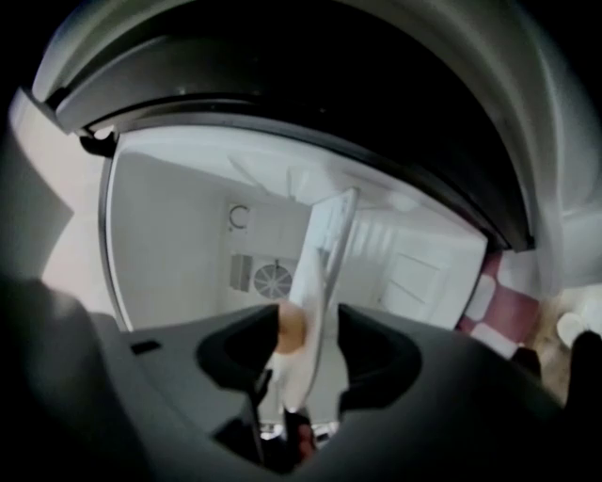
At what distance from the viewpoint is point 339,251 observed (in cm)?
9.9

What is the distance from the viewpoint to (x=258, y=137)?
0.06m

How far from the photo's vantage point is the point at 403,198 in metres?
0.09

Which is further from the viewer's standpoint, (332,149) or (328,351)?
(328,351)

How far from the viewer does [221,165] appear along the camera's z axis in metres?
0.10

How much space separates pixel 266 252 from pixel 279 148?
0.774 ft

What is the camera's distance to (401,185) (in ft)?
0.25

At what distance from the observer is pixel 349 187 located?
98mm

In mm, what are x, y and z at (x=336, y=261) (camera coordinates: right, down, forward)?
(23, 17, 99)

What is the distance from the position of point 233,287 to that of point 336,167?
31.4 cm

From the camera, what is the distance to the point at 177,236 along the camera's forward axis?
0.488ft

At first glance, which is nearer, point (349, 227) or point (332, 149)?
point (332, 149)

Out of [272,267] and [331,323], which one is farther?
[331,323]

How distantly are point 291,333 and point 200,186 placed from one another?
216 millimetres

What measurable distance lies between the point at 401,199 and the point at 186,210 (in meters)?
0.24

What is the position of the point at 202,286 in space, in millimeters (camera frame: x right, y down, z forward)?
(-193, 93, 229)

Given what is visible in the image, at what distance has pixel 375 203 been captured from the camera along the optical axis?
11.7 centimetres
